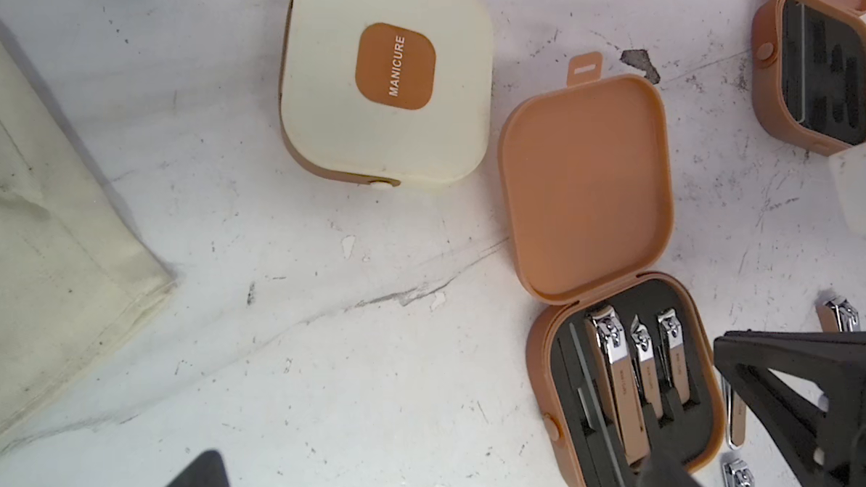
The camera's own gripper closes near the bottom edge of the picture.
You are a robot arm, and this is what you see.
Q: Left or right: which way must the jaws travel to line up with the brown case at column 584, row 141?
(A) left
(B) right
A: (B)
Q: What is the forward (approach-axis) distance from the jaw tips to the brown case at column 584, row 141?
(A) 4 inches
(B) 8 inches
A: (B)
